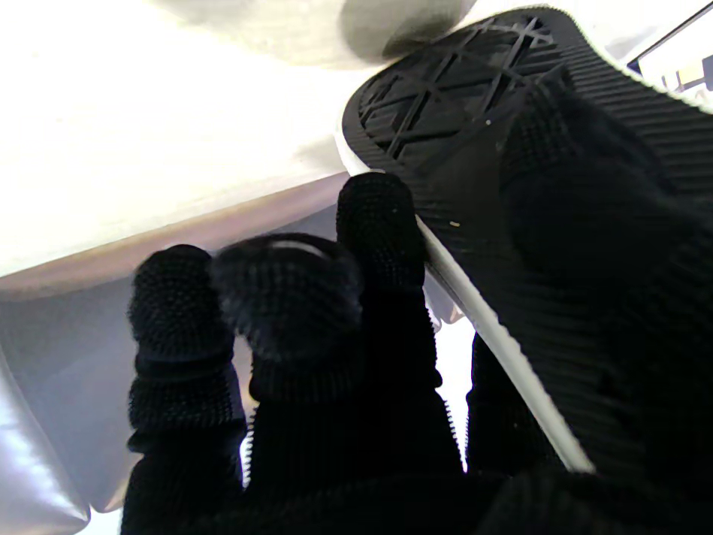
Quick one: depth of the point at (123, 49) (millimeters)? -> Around 118 millimetres.
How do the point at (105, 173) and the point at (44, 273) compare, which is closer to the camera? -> The point at (105, 173).
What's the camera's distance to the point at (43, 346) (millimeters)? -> Around 369 millimetres.
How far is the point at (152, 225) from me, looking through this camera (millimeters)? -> Around 368 millimetres.
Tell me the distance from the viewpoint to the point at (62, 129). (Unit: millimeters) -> Around 148 millimetres.
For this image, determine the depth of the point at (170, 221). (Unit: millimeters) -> Around 384 millimetres.
